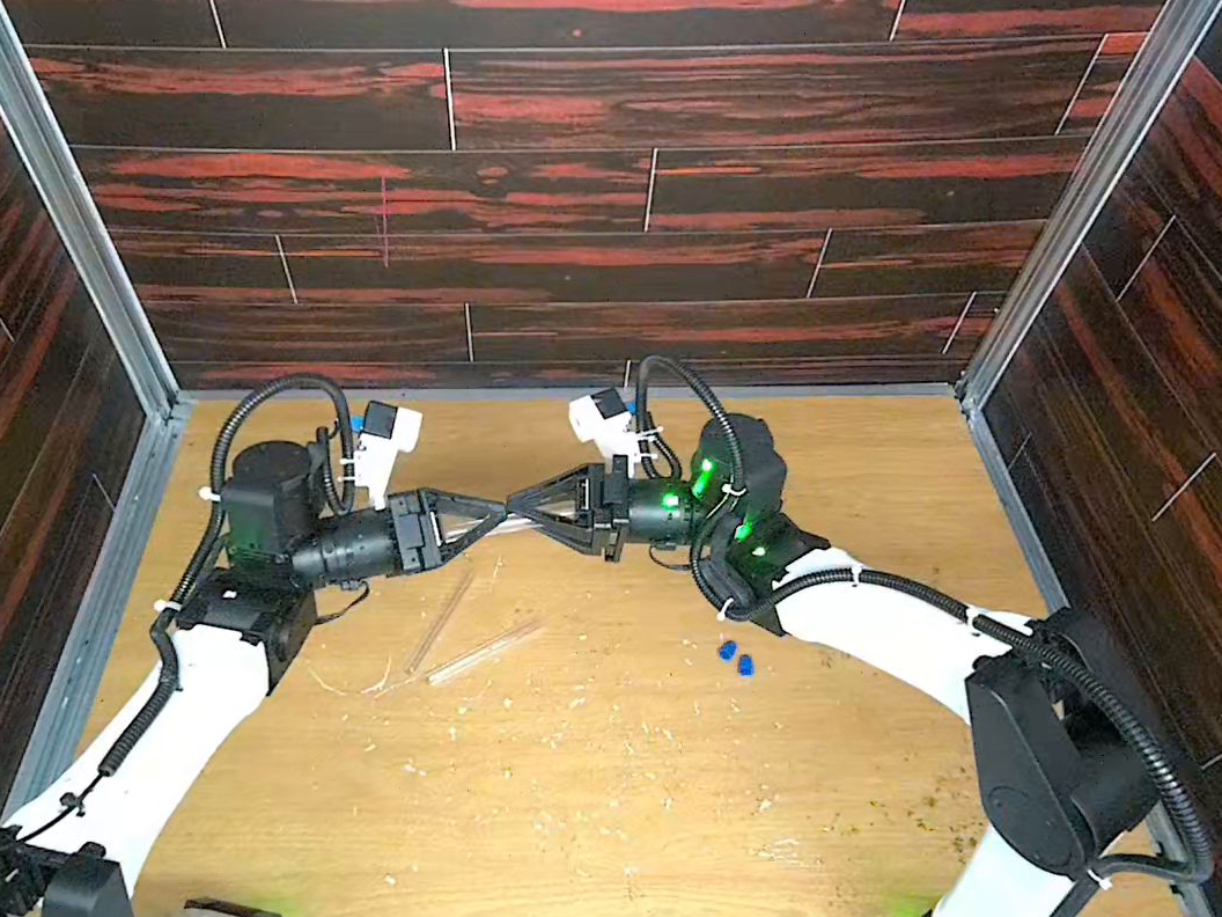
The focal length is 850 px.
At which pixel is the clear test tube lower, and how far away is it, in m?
(528, 633), 0.978 m
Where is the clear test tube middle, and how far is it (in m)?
(462, 591), 1.010 m
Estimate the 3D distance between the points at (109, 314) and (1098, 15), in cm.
117.5
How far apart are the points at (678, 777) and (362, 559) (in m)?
0.431
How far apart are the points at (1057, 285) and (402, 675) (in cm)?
94.1
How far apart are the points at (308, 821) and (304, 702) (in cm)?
12.8
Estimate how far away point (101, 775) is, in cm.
46.3
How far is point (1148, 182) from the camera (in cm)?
91.2
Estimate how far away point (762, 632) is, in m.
0.672
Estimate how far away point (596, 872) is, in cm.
81.8
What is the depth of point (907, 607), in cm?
56.2
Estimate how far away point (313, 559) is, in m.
0.657
